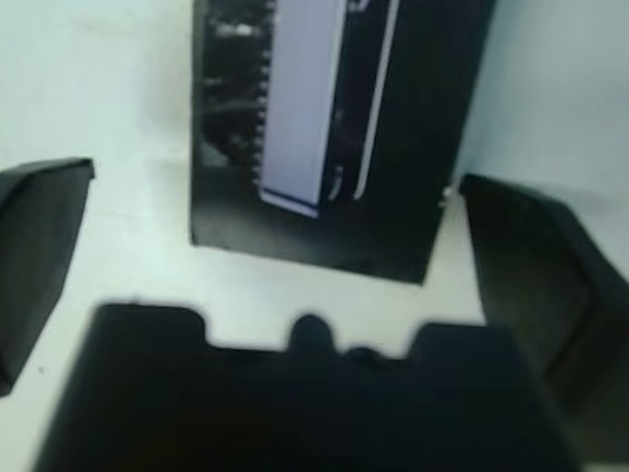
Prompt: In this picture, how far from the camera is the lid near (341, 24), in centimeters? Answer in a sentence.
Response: In this image, the depth of the lid near (341, 24) is roughly 9.7 cm.

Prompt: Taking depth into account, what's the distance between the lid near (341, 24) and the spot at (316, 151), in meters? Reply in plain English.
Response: Straight-line distance, the lid near (341, 24) to the spot at (316, 151): 0.027 m.

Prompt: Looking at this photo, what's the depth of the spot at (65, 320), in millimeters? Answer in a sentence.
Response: From where the picture was taken, the spot at (65, 320) is about 170 mm away.

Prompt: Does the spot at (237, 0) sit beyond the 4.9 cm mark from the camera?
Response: yes

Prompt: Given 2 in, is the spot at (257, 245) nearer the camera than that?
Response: no

